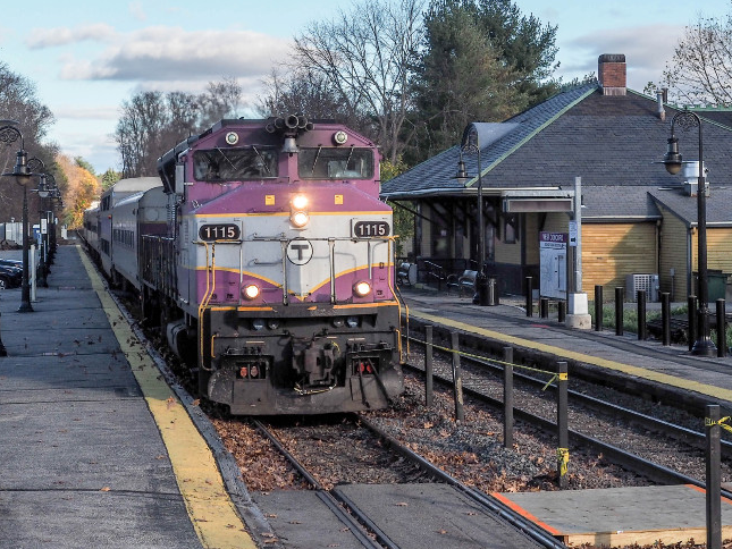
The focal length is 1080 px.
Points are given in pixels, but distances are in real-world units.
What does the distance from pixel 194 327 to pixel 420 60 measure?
5486 centimetres

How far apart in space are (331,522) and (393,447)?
3225mm

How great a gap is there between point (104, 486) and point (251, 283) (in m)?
4.11

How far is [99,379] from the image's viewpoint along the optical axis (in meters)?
16.8

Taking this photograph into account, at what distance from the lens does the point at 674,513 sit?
8.97 meters

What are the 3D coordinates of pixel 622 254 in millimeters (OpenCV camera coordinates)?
(7841, -606, 32617)

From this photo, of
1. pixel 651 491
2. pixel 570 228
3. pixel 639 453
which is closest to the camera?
pixel 651 491

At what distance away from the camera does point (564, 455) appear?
10.7 meters

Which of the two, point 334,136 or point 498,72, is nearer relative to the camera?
point 334,136

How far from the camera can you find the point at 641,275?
1261 inches

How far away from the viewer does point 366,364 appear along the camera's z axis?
13.9 metres

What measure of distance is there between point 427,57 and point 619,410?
178 feet

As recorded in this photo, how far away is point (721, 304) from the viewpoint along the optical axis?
1925cm

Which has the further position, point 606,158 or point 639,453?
point 606,158

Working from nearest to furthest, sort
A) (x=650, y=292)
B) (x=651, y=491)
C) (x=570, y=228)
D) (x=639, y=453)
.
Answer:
(x=651, y=491) → (x=639, y=453) → (x=570, y=228) → (x=650, y=292)

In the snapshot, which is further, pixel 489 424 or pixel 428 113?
pixel 428 113

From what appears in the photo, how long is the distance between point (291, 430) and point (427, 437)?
1968mm

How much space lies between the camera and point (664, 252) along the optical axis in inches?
1275

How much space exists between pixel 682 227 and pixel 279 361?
2056 centimetres

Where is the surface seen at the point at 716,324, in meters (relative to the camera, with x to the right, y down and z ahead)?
(6.51, 0.94, 19.74)

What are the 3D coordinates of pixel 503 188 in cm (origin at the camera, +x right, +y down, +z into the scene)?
(432, -270, 3374)

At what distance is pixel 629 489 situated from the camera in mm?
9948

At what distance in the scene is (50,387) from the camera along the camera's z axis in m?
16.0
